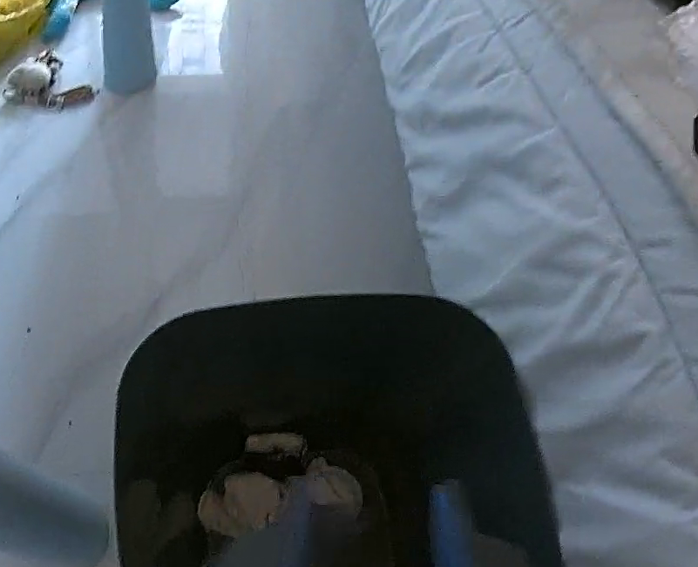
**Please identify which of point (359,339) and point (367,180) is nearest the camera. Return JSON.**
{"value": "point (359,339)"}

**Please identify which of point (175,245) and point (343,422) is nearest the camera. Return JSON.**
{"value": "point (343,422)"}

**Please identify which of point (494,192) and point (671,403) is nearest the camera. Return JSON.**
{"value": "point (671,403)"}

